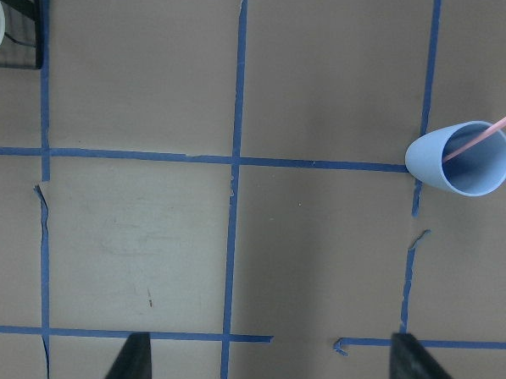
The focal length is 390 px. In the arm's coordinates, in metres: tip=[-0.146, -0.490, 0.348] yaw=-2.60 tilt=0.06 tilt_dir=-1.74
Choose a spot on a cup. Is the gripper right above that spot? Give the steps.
Cup: pixel (473, 174)
Spot straight below the gripper: (238, 227)
Offset right in the image ≈ 0.275 m
Offset up in the image ≈ 0.063 m
Image right, in the arm's axes = (cos(yaw), sin(yaw)) = (cos(-2.60), sin(-2.60)) = (-0.857, -0.516)
Image up, in the arm's axes = (-sin(yaw), cos(yaw)) = (0.516, -0.857)
Move = offset right · image right + offset up · image up = 0.275 · (-0.857, -0.516) + 0.063 · (0.516, -0.857) = (-0.203, -0.196) m
Goal = tip + move = (-0.146, -0.490) + (-0.203, -0.196) = (-0.349, -0.686) m
Distance to move = √((-0.203)² + (-0.196)²) = 0.282 m
Lined up (within 0.02 m)? 0.282 ≥ 0.02, so no
